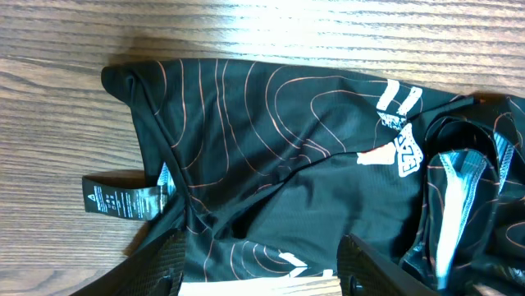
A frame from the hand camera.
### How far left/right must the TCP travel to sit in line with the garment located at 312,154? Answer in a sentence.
Seen from the wrist camera, the garment located at 312,154 is offset from the fingertips by 34 mm to the right.

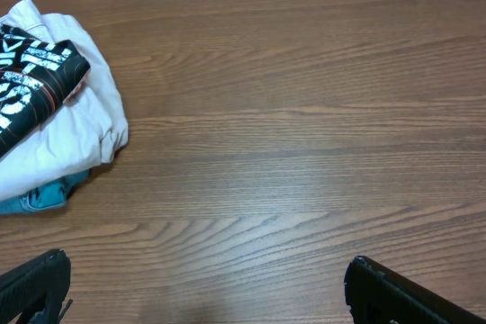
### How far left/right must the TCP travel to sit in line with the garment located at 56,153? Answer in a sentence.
Seen from the wrist camera, the garment located at 56,153 is offset from the fingertips by 181 mm to the left.

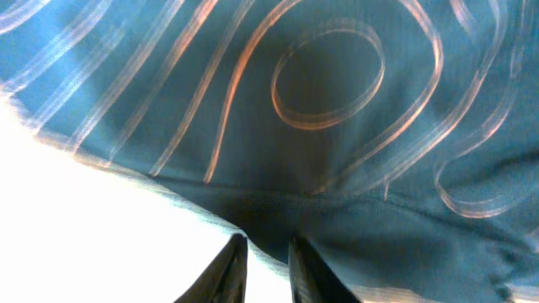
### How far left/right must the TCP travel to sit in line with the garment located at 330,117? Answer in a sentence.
Seen from the wrist camera, the garment located at 330,117 is offset from the fingertips by 21 mm to the right.

